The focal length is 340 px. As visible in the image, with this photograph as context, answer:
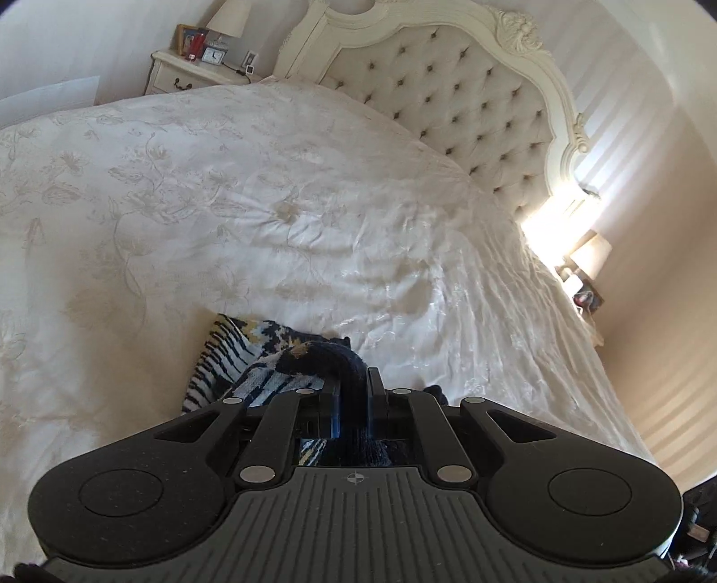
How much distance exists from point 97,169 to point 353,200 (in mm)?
559

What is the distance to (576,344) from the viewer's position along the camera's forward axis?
37.70 inches

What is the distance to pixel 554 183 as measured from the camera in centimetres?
148.0

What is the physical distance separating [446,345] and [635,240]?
1.966 m

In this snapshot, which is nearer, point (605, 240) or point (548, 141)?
point (548, 141)

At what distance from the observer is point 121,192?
36.9 cm

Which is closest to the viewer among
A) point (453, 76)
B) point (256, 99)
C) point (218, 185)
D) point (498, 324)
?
point (218, 185)

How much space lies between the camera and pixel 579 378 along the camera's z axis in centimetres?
77.6

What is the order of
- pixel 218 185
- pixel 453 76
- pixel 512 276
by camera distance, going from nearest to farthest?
pixel 218 185
pixel 512 276
pixel 453 76

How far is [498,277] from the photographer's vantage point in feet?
3.233

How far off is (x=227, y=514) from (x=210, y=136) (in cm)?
72.5

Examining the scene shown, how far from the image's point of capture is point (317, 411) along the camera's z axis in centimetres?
10.1

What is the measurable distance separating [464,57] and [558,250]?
47.45 inches

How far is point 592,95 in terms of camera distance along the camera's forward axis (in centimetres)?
117.4

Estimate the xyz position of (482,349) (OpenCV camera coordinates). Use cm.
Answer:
(25.6, 9.5, 63.0)

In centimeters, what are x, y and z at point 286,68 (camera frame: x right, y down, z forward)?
(-35.0, -120.3, 140.2)

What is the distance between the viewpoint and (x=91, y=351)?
237mm

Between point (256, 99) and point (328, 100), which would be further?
point (328, 100)

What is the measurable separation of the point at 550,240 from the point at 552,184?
1.144 ft

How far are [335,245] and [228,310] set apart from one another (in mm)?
269

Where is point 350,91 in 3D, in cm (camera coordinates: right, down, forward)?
(-1.8, -104.4, 143.3)

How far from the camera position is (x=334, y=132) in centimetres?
106.7
